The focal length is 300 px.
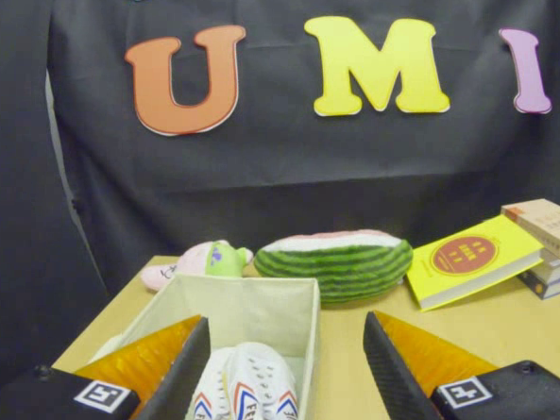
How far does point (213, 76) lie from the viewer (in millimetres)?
701

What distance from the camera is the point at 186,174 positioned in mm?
767

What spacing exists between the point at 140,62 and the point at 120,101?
0.463 feet

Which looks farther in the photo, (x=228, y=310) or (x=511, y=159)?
(x=511, y=159)

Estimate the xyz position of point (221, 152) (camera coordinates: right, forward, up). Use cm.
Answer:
(-14.8, 74.8, 16.6)

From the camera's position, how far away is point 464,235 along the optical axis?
1.887 feet

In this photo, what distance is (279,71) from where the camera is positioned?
2.246 feet

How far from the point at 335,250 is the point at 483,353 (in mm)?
327

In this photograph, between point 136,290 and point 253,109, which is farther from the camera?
point 253,109

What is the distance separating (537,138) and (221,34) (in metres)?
0.986

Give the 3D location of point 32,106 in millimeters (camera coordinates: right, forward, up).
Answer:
(-701, 586, 324)

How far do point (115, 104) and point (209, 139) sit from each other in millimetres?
324

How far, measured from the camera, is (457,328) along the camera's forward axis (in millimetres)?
415

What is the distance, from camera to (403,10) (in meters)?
0.593

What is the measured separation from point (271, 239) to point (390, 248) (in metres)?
0.355

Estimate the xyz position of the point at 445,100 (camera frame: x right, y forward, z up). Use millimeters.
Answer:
(431, 656, 322)

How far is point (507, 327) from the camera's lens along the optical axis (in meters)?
0.373

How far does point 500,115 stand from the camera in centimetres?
63.6

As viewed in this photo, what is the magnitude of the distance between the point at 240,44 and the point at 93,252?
86.1 centimetres

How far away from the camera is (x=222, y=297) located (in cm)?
38.2
